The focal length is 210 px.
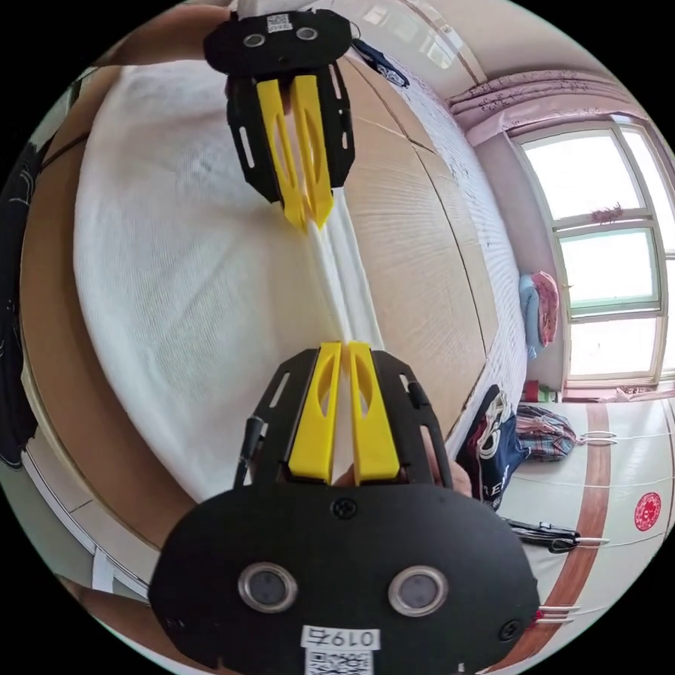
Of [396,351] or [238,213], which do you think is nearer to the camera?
[238,213]

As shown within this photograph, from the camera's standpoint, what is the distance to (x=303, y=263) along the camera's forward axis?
27.3 centimetres

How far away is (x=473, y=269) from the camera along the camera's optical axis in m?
0.72

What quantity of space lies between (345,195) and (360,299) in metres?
0.21

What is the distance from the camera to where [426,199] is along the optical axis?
53.9cm

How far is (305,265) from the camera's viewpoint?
275 millimetres

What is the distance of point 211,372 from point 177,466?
11.3 centimetres

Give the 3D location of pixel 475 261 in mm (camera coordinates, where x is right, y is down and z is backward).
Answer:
(581, -329, -751)

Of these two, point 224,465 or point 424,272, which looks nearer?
point 224,465

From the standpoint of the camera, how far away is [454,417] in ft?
1.72

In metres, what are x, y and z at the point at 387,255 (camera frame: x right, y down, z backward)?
(0.097, -0.163, -0.395)

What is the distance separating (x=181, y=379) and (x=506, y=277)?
6.562ft

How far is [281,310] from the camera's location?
0.839ft

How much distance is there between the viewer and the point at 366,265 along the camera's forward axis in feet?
1.18

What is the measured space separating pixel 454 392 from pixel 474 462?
27.0 centimetres

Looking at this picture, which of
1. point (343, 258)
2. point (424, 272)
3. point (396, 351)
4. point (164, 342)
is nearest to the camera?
point (164, 342)

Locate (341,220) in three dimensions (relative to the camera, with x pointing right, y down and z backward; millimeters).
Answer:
(4, -183, -306)

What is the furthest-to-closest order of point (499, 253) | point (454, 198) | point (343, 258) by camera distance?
point (499, 253)
point (454, 198)
point (343, 258)

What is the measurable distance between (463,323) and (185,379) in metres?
0.69

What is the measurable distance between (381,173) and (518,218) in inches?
107.52

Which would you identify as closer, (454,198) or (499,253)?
(454,198)

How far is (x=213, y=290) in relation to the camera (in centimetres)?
20.9

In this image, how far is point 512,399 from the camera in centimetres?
117.0
